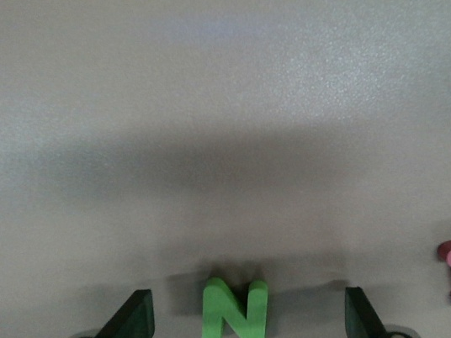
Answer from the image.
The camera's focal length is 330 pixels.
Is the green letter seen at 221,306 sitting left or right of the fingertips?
left
